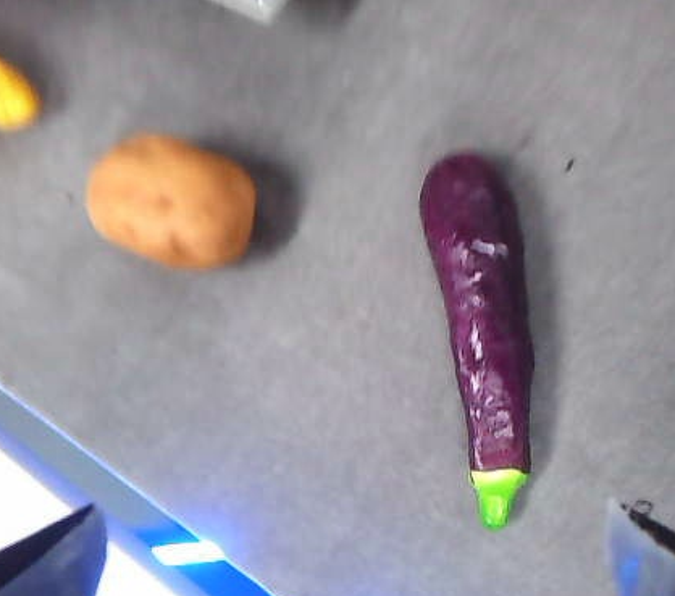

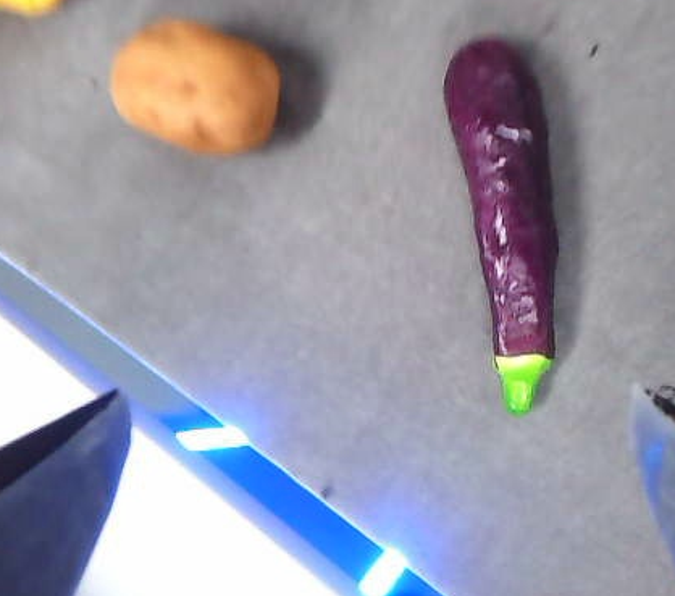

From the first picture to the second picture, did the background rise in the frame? yes
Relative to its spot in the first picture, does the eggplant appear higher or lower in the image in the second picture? higher
